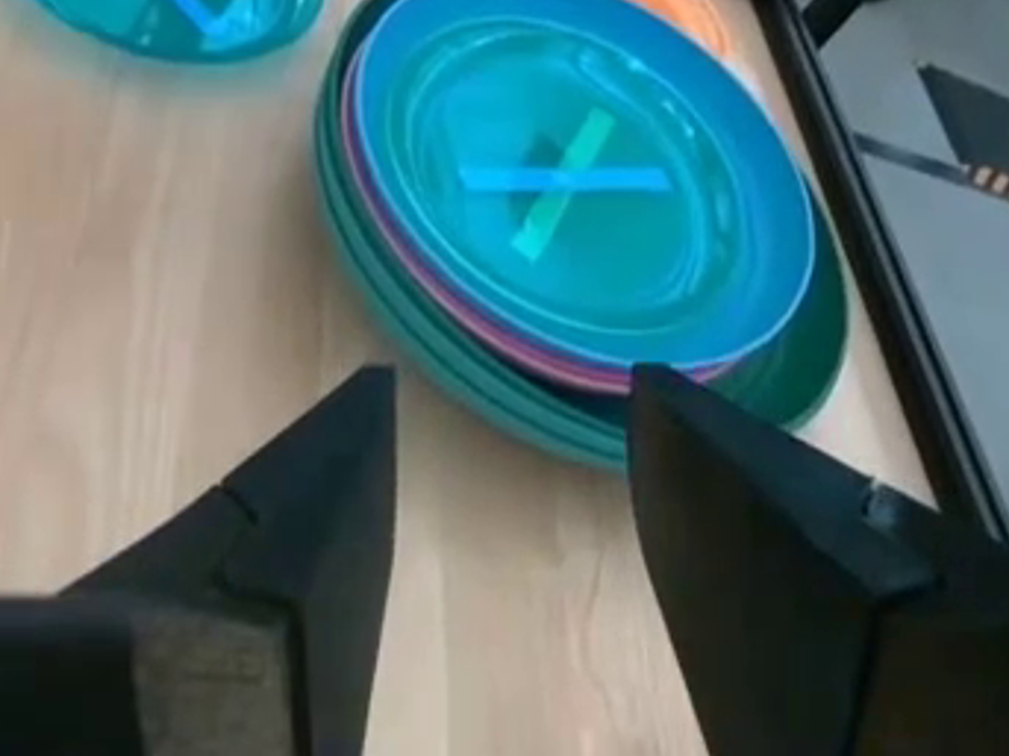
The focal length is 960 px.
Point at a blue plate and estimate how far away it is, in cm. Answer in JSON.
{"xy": [572, 154], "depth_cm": 39.9}
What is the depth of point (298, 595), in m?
0.059
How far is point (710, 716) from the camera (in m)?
0.084
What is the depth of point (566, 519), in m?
0.361
